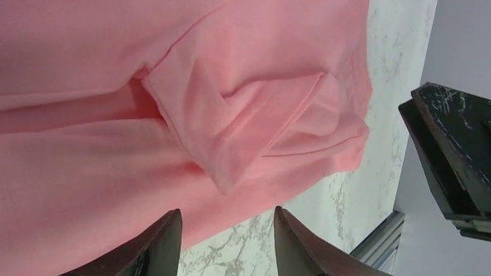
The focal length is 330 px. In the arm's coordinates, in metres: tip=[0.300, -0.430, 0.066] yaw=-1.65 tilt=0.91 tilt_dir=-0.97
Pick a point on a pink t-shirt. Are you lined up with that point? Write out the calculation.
Pink t-shirt: at (123, 101)
Going straight down, the gripper lands at: (162, 188)
Offset right in the picture: about -0.019 m
Offset up in the picture: about 0.051 m
Picture right, in the arm's axes = (cos(yaw), sin(yaw)) = (cos(-1.65), sin(-1.65)) = (-0.079, -0.997)
Picture up, in the arm's axes = (-sin(yaw), cos(yaw)) = (0.997, -0.079)
Move = offset right * picture right + offset up * picture up = -0.019 * (-0.079, -0.997) + 0.051 * (0.997, -0.079) = (0.052, 0.015) m
New position = tip + move = (0.300, -0.430) + (0.052, 0.015) = (0.352, -0.415) m
Distance to move = sqrt(0.052^2 + 0.015^2) = 0.054 m
Lined up (within 0.02 m)? 0.054 >= 0.02, so no
